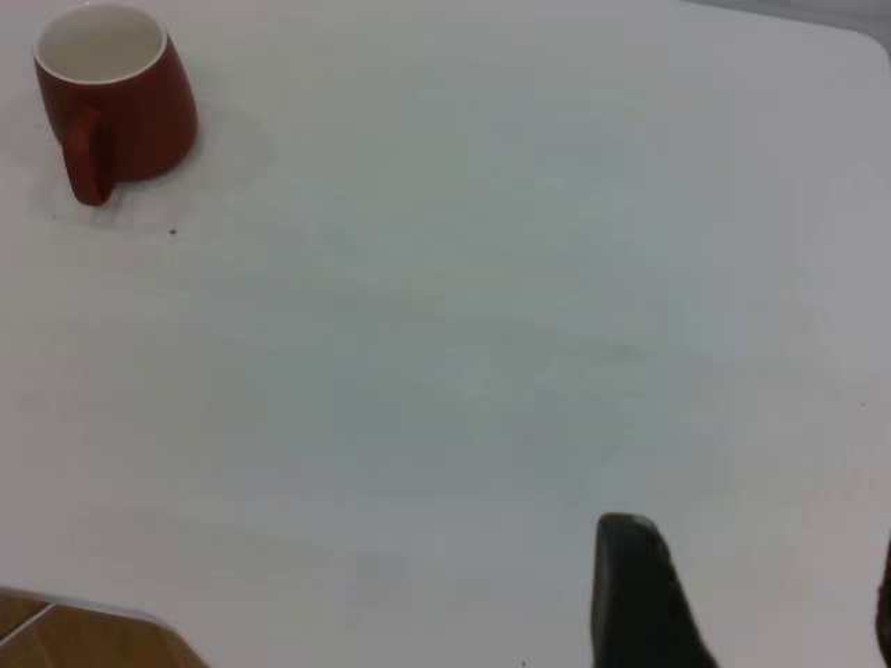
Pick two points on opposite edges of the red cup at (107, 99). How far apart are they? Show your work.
Actual size ~ 8.9 cm
Edges: (49, 119), (185, 73)
Size in the image = sqrt((185 - 49)**2 + (119 - 73)**2) = 144 px
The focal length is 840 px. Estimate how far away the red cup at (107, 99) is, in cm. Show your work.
Depth = focal length * actual size / size in the image = 840 * 8.9 / 144 = 51.9 cm
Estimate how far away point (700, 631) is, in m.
0.436
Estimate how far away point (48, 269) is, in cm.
53.8
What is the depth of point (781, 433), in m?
0.498
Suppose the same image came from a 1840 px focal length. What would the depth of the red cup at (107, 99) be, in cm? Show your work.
Depth = focal length * actual size / size in the image = 1840 * 8.9 / 144 = 113.7 cm
